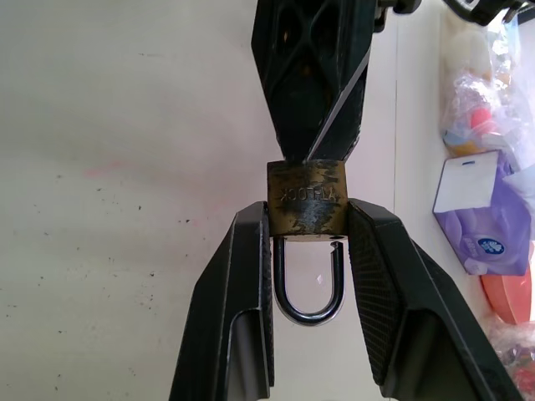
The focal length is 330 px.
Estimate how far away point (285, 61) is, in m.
0.091
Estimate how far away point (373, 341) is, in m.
0.072
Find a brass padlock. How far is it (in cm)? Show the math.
Pixel: (307, 191)
Opposite edges: (268, 200), (347, 200)
Size in pixels = 347 - 268 = 79 px
Physical size: about 2.2 cm
Depth = focal length * physical size / size in pixels = 330 * 2.2 / 79 = 9.2 cm
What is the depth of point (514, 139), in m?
0.346
